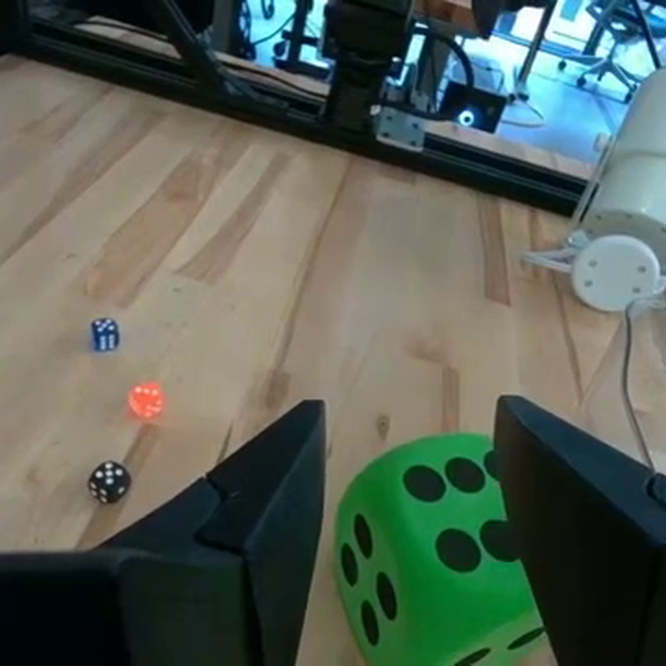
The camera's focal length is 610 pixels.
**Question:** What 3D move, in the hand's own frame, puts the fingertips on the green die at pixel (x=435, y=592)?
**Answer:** 0.6 in right, 3.9 in down, 2.6 in forward.

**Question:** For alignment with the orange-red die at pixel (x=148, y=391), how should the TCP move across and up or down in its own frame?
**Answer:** 4.9 in left, 3.4 in down.

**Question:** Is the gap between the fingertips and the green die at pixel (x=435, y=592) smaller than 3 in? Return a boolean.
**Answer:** False

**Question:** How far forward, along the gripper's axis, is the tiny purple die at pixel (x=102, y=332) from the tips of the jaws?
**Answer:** 9.0 in.

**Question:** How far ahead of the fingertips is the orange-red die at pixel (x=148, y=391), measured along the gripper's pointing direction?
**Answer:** 7.6 in.

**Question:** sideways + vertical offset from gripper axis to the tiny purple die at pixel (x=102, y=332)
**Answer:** 6.3 in left, 2.6 in down.

